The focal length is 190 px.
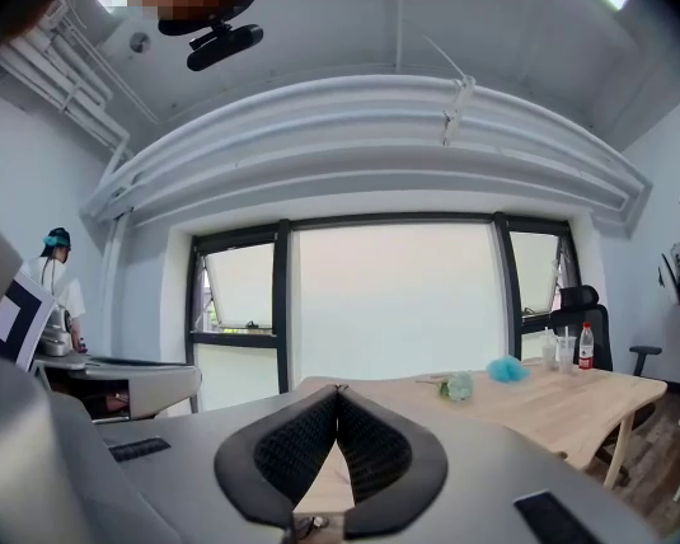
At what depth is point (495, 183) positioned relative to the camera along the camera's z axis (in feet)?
3.29

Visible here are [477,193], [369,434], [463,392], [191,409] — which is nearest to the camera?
[369,434]

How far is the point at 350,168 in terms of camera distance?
44.16 inches

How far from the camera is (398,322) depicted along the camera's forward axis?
1.21 metres

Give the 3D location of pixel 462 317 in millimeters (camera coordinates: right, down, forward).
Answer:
(843, 302, 1165)

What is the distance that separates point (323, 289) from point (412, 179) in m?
0.91

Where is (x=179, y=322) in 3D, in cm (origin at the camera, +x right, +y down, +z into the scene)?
(-128.4, 38.1, 124.1)

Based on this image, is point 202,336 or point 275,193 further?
point 202,336

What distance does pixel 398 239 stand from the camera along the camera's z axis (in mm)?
1329

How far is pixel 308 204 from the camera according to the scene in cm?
117.9

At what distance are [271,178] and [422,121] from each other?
95.1 cm

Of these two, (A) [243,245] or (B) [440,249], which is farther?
(A) [243,245]

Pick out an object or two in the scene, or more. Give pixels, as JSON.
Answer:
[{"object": "bottle", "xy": [587, 343]}]

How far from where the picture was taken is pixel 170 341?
112.1 centimetres

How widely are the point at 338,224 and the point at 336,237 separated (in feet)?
0.31

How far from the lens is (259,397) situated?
1.16 meters

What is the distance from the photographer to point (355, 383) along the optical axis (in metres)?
0.80

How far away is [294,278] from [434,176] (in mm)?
1151
